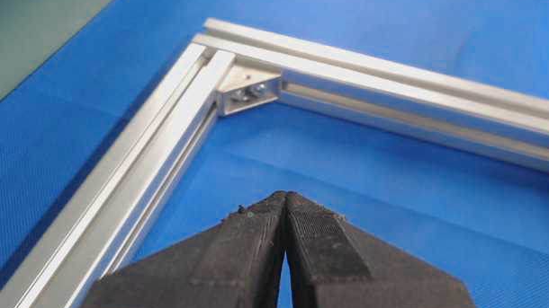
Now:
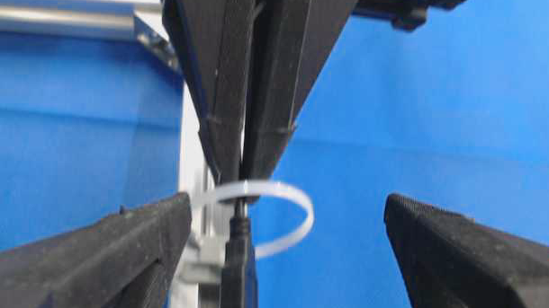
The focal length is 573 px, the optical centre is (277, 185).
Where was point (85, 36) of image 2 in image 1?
[522, 165]
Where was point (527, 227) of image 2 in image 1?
out of view
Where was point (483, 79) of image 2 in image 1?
out of view
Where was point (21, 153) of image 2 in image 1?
[479, 277]
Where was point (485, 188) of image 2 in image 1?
out of view
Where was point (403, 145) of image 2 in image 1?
out of view
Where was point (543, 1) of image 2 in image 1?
out of view
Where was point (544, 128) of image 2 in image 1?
out of view
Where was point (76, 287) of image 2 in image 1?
on the gripper
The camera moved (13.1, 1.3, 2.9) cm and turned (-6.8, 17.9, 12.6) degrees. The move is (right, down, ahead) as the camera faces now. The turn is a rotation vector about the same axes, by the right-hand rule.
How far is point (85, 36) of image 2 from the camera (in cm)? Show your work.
Match in image 1: (522, 165)
Lens distortion: small
Without the rotation = (522, 165) rotated by (6.8, -17.9, -12.6) degrees = (316, 69)
Disparity in x = 316 - 85 = 231 px
Pixels from centre = 316 - 277 = 39 px
Depth = (focal length × move right - pixels from centre × move ahead) / disparity = (573 × 13.1 - 39 × 2.9) / 231 = (7506.3 - 113.1) / 231 = 7393.2 / 231 = 32.0 cm
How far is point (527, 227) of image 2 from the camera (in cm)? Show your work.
Match in image 1: out of view, so can't triangulate
Depth ≈ 29.3 cm
